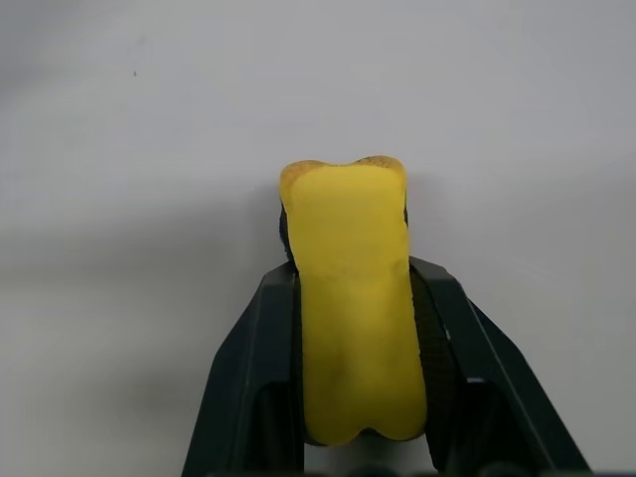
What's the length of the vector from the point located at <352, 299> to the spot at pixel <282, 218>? 2.8 cm.
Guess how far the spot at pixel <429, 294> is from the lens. 7.7 cm.
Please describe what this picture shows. A yellow object with notched ends is positioned between the dark jaws of a gripper, against a plain, pale surface.
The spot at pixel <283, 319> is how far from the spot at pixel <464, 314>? 3.3 cm.
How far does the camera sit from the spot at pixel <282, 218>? 9.7 cm.
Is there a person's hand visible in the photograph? No, there is not.
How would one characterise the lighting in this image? Soft and diffuse, with faint shadows.
